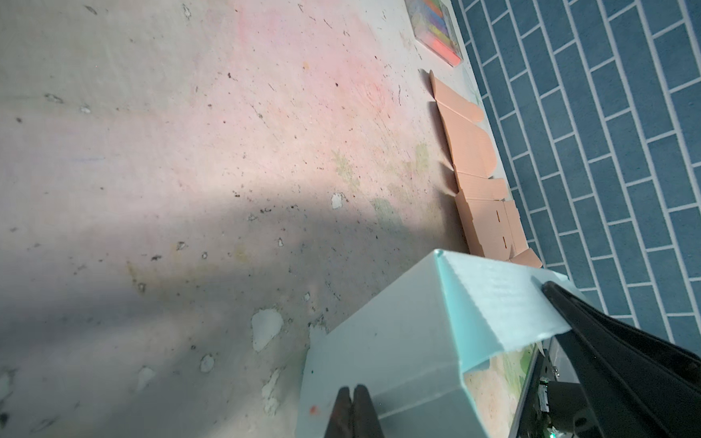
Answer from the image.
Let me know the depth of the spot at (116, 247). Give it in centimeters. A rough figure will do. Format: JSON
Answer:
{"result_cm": 11}
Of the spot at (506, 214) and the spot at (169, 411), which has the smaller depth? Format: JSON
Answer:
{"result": "spot at (169, 411)"}
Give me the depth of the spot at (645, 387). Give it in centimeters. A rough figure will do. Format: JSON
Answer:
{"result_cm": 11}
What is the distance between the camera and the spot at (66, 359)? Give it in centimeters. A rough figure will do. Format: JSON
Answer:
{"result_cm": 9}
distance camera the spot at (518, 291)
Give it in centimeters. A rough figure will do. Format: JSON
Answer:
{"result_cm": 12}
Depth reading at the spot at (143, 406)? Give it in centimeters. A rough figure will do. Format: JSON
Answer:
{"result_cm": 10}
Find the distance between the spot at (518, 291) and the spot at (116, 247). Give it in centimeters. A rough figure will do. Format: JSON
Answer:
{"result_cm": 18}
